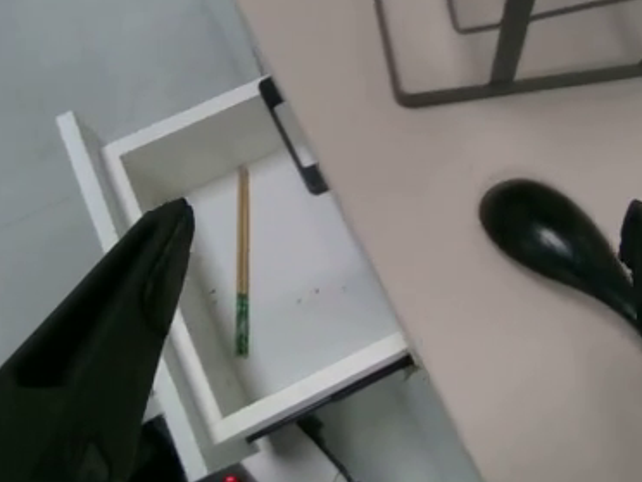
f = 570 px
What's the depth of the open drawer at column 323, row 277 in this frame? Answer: Close to 0.680 m.
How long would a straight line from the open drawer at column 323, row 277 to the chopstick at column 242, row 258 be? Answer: roughly 0.103 m
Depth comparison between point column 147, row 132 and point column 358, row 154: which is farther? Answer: That would be point column 147, row 132.
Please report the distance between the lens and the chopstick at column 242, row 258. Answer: 0.699 m or so.
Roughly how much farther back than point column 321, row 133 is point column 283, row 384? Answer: Looks like 0.373 m.
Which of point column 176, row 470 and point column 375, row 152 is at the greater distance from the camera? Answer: It's point column 176, row 470.
